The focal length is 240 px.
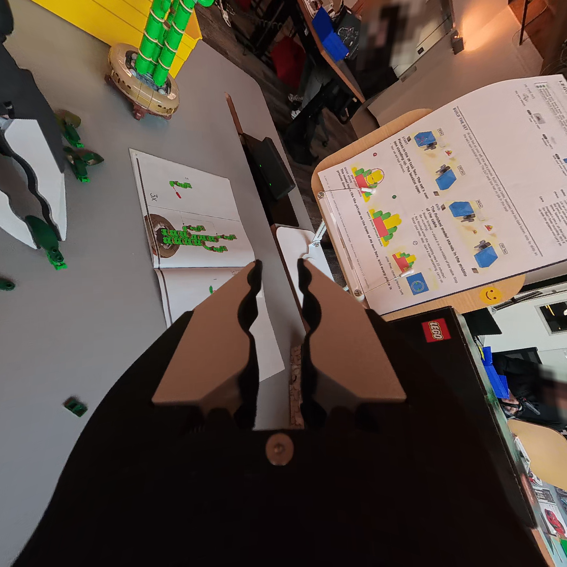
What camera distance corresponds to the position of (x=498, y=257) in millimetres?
341

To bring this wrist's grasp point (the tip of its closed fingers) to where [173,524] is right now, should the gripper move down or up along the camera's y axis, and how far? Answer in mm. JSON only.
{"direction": "down", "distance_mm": 54}

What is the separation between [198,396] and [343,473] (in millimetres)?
39

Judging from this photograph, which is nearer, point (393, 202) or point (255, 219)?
point (393, 202)

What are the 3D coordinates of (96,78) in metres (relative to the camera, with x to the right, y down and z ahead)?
(-0.286, -0.312, 0.363)

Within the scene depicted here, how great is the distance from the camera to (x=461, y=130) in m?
0.37

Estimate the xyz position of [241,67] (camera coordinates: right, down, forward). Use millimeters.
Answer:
(-408, -2092, 2304)

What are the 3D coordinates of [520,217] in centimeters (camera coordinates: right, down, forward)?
(33.5, -9.3, 33.6)

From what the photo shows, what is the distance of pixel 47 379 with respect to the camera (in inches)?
8.57

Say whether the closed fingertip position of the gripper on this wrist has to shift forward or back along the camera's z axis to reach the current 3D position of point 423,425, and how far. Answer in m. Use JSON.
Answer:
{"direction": "back", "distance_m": 0.095}

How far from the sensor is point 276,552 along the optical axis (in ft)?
0.12

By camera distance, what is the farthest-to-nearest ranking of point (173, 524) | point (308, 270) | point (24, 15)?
point (24, 15)
point (308, 270)
point (173, 524)

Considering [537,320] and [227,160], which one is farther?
[537,320]

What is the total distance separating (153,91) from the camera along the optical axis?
36.2cm

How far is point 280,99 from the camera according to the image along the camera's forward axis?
105.21 inches

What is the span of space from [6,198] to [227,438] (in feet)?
0.90

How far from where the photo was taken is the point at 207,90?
554 millimetres

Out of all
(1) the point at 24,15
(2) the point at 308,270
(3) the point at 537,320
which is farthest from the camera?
(3) the point at 537,320

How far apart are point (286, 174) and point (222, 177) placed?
152mm

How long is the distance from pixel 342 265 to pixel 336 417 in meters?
0.39

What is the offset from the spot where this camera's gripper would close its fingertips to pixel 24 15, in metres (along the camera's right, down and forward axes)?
(-0.349, -0.351, 0.169)

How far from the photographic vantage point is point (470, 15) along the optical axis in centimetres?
482.7

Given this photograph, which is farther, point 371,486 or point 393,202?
point 393,202

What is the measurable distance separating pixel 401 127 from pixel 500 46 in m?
7.68

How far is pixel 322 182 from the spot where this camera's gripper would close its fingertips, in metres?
0.35

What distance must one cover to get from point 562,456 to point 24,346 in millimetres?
2039

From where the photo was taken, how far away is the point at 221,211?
1.460ft
